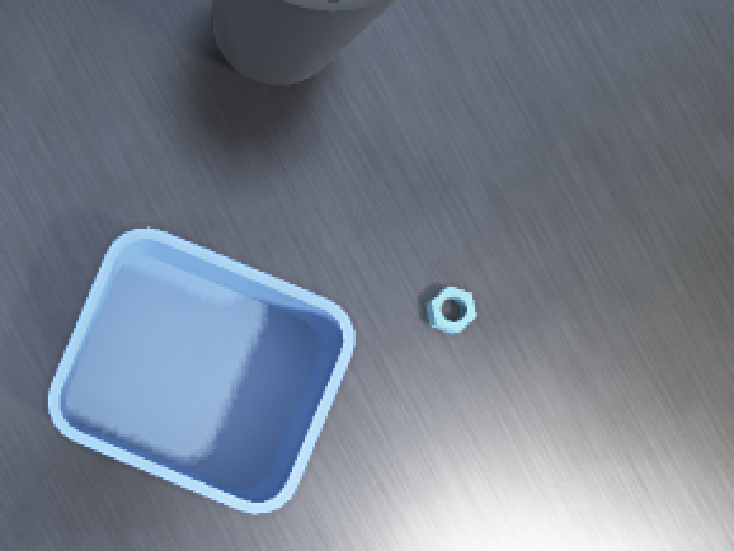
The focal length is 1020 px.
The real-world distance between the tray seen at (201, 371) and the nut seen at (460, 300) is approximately 4.2in.
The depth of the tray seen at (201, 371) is 15.8in.
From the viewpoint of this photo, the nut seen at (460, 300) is 16.8in away.
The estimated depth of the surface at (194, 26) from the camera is 16.5in.
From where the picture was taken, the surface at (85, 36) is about 16.1in away.
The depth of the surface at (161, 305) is 15.8in.
